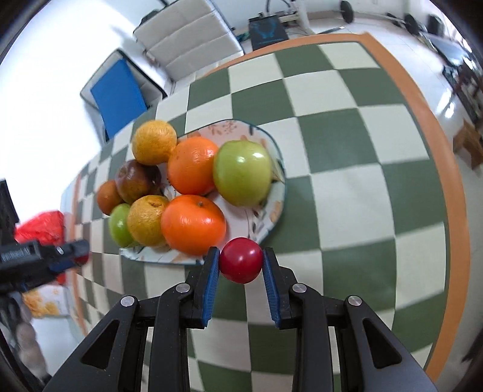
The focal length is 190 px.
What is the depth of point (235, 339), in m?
0.176
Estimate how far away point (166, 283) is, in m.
0.227
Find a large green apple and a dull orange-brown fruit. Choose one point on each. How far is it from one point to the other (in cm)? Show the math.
Large green apple: at (242, 166), depth ≈ 14.8 cm
Dull orange-brown fruit: at (155, 139), depth ≈ 18.4 cm
Difference in the image plane ≈ 10.6 cm
Depth difference = 18.4 − 14.8 = 3.6 cm
Total distance = √(difference in the image plane² + depth difference²) = √(10.6² + 3.6²) = 11.2 cm
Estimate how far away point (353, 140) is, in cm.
16.6
